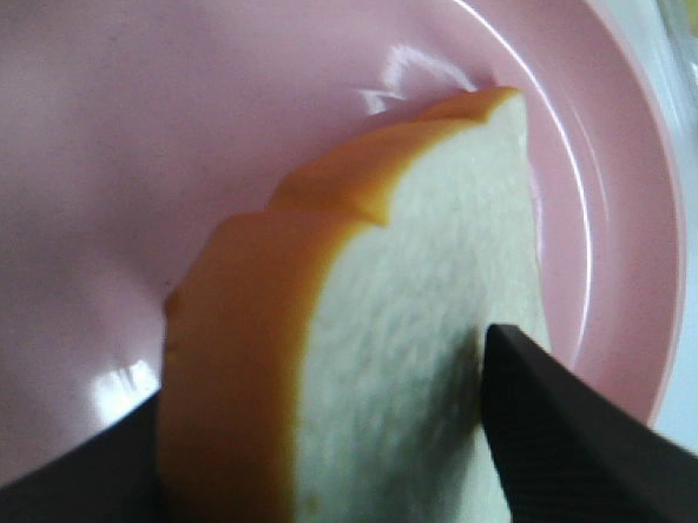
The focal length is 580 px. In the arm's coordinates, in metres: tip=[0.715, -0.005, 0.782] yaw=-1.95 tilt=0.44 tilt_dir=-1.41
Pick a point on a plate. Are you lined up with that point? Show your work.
Plate: pixel (160, 87)
Spot straight below the gripper: (364, 367)
Gap right in the picture ~ -0.035 m
Gap up in the picture ~ 0.058 m
Picture right, in the arm's axes = (cos(yaw), sin(yaw)) = (cos(-1.95), sin(-1.95)) = (-0.370, -0.929)
Picture up, in the arm's axes = (-sin(yaw), cos(yaw)) = (0.929, -0.370)
Move = gap right * picture right + gap up * picture up = -0.035 * (-0.370, -0.929) + 0.058 * (0.929, -0.370) = (0.067, 0.011) m
Goal = tip + move = (0.715, -0.005) + (0.067, 0.011) = (0.782, 0.006) m
Distance to move = sqrt(0.067**2 + 0.011**2) = 0.068 m
Lined up (within 0.02 m)? 0.068 >= 0.02, so no
